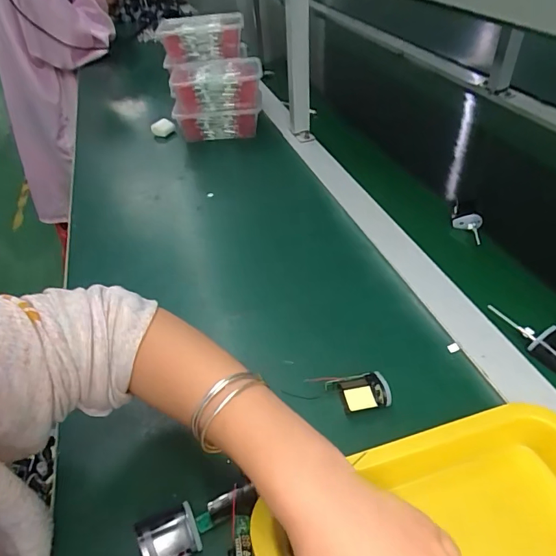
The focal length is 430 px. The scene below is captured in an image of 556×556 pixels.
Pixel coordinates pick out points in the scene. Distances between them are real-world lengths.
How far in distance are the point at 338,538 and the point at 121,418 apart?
0.831 ft

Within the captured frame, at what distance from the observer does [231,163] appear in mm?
735

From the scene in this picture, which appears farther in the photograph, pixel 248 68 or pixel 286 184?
pixel 248 68

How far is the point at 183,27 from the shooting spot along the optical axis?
2.590 feet

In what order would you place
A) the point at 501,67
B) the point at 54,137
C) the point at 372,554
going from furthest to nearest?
the point at 54,137 → the point at 501,67 → the point at 372,554

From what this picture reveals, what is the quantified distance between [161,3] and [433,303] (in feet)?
4.639

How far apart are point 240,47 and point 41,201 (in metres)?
0.994

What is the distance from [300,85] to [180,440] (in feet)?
2.906

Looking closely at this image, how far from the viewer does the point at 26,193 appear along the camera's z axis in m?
2.079

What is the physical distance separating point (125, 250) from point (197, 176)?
171 mm

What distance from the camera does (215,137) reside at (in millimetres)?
810

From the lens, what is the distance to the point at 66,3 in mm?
1067

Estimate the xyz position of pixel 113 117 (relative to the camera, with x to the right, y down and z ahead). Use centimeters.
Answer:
(-40.0, -38.4, 105.9)

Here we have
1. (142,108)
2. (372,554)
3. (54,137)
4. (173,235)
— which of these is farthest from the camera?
(54,137)

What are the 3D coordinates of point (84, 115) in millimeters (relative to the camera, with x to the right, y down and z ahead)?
(-470, -392, 1060)

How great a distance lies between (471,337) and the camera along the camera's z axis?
0.445 metres

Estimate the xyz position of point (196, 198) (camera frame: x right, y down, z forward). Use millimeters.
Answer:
(-128, -124, 684)

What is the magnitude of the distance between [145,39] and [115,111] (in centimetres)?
39.6

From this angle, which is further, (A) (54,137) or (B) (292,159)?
(A) (54,137)

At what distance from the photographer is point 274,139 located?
0.800m

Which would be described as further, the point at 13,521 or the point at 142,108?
the point at 142,108

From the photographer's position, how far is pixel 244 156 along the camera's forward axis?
2.462 feet

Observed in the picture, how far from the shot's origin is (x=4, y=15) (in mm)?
1097
